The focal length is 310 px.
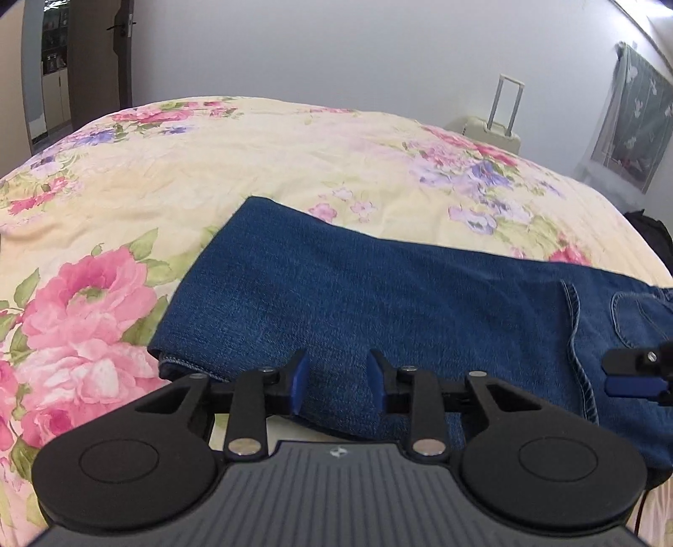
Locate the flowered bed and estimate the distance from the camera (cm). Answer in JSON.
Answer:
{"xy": [210, 168], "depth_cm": 41.0}

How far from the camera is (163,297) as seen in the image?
232 millimetres

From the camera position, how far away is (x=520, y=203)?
0.494m

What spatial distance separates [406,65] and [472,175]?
1.457m

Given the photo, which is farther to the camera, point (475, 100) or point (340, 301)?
point (475, 100)

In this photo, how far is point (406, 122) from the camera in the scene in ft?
2.450

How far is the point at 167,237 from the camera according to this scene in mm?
285

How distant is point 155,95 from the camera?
1705 millimetres

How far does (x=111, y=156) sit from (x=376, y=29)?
169.5 cm

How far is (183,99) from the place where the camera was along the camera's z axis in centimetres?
77.5

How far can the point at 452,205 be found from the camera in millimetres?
437

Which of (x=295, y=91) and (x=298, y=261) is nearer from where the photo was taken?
(x=298, y=261)

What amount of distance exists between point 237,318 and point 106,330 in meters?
0.123

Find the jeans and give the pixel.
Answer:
(379, 295)

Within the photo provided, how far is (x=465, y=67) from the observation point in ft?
4.777

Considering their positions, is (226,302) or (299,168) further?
(299,168)

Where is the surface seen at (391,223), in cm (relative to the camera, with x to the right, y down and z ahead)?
(6.5, -6.8, 36.7)

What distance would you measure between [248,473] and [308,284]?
0.559 feet

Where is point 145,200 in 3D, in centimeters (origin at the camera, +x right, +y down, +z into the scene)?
(-24.0, -10.0, 33.1)
